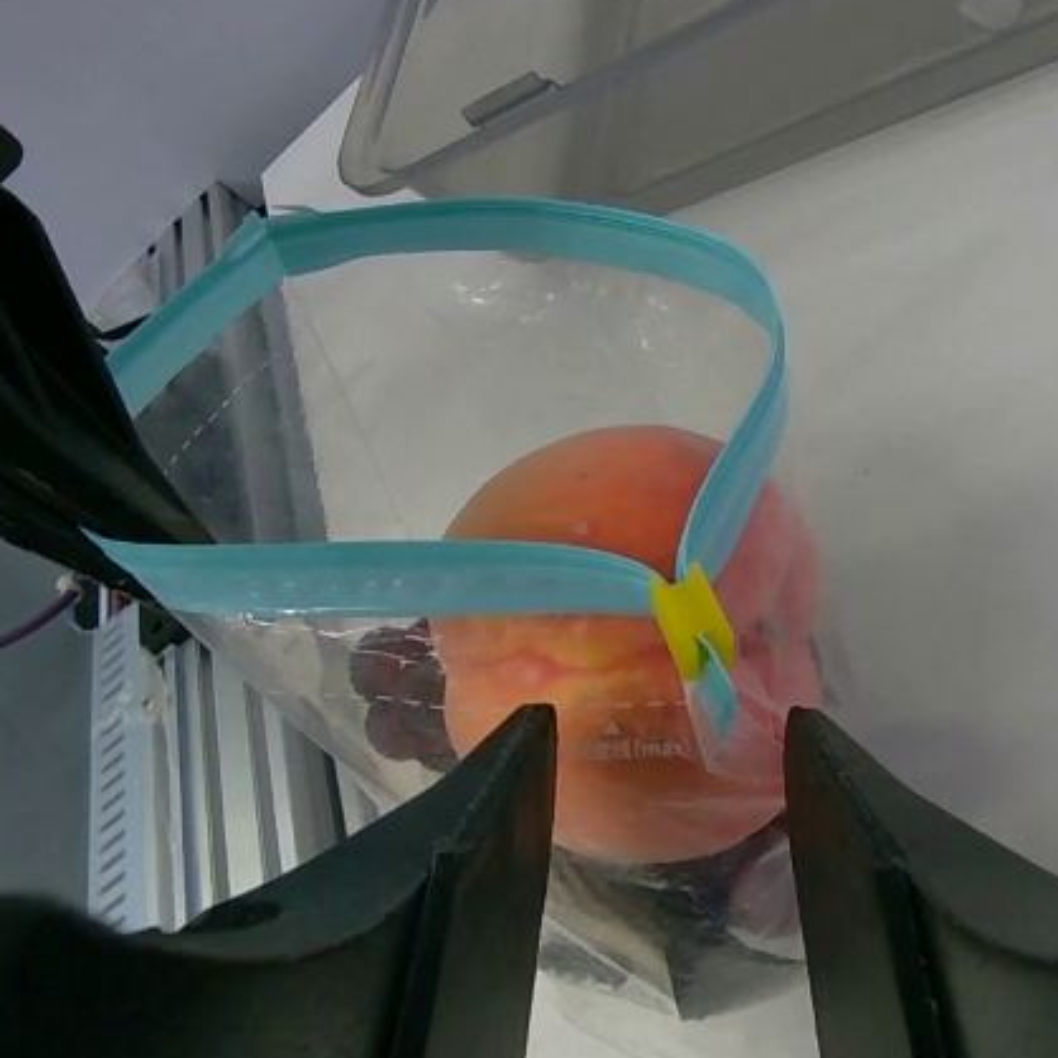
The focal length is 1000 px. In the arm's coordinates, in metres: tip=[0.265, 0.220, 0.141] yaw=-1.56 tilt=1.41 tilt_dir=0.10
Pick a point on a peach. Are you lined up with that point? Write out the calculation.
Peach: at (613, 489)
Spot straight below the gripper: (722, 764)
Gap right in the image ≈ -0.006 m
Gap up in the image ≈ 0.041 m
Image right, in the arm's axes = (cos(yaw), sin(yaw)) = (cos(-1.56), sin(-1.56)) = (0.011, -1.000)
Image up, in the arm's axes = (-sin(yaw), cos(yaw)) = (1.000, 0.011)
Move = gap right × image right + gap up × image up = -0.006 × (0.011, -1.000) + 0.041 × (1.000, 0.011) = (0.041, 0.006) m
Goal = tip + move = (0.265, 0.220) + (0.041, 0.006) = (0.306, 0.226) m
Distance to move = √(0.041² + 0.006²) = 0.041 m
Lined up (within 0.02 m)? 0.041 ≥ 0.02, so no
